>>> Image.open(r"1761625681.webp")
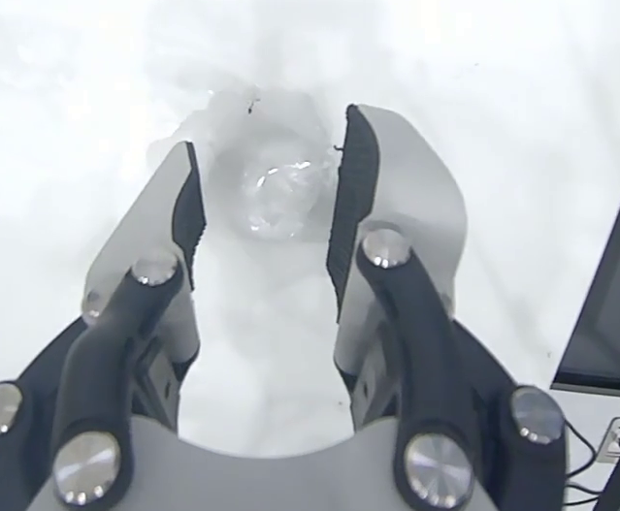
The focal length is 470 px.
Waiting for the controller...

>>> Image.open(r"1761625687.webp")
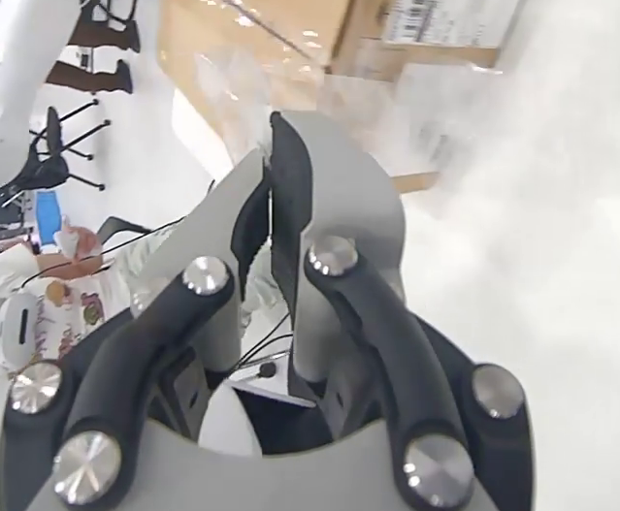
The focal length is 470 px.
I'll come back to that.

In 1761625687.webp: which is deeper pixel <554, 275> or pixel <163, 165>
pixel <163, 165>

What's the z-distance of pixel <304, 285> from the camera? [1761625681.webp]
roughly 15.4 cm

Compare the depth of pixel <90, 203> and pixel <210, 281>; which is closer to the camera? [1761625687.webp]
pixel <210, 281>

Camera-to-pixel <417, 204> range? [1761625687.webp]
roughly 45.7 cm

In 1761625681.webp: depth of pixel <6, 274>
roughly 14.7 cm

